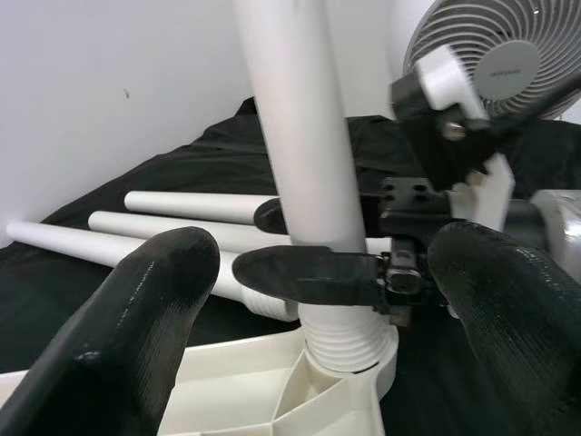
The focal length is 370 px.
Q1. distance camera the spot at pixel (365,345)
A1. Approximately 20.5cm.

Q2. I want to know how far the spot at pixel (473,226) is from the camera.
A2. Roughly 9.2cm from the viewpoint.

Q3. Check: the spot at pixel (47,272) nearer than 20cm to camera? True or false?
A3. false

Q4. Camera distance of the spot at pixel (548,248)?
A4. Its depth is about 16.5cm.

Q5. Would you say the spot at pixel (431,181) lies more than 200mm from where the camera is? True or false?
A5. false

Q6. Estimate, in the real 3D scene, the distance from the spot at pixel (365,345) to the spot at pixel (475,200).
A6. Estimated: 9.8cm.

